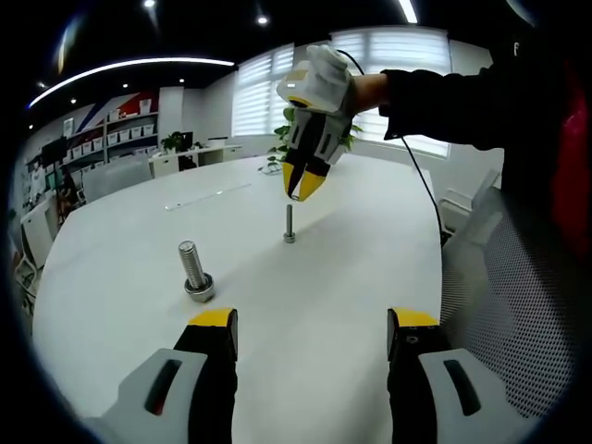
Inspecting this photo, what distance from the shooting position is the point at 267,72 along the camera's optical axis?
2.926 meters

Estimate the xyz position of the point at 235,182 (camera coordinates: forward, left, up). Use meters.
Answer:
(0.646, 0.256, 0.154)

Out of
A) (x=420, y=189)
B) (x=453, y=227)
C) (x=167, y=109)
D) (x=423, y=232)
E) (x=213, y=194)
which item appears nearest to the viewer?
(x=423, y=232)

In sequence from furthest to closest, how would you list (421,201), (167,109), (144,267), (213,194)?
(167,109), (421,201), (213,194), (144,267)

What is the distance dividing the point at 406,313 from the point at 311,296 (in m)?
0.128

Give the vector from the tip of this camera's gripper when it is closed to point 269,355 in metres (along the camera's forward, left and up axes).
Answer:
(0.024, 0.037, -0.052)

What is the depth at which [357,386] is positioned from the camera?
0.374 feet

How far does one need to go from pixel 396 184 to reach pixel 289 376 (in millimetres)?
813

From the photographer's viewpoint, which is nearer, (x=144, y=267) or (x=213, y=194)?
(x=144, y=267)

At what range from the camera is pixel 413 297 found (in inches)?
8.09

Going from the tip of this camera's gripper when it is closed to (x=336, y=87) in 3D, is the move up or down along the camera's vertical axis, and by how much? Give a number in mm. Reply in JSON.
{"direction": "up", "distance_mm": 204}

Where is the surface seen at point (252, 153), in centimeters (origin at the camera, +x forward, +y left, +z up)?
(368.7, 112.3, 149.0)

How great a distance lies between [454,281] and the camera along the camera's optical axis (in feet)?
0.734

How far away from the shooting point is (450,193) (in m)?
1.347

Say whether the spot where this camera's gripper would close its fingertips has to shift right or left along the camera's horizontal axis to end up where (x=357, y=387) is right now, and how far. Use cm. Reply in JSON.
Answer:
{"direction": "right", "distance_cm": 3.6}

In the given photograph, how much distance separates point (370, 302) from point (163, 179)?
0.996 meters

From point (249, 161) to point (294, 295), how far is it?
1.104m

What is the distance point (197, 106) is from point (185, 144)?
2.865 meters

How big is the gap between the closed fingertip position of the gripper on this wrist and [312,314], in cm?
7.7

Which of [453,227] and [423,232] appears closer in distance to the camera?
[423,232]

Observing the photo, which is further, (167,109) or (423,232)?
(167,109)

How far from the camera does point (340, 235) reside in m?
0.341

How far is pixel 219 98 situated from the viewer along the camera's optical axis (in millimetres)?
3924

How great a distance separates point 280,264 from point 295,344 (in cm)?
12.3

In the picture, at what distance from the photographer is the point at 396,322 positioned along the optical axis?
0.090 m

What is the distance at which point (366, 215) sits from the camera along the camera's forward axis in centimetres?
43.4

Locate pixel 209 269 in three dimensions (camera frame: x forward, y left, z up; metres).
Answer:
(0.235, 0.132, -0.058)
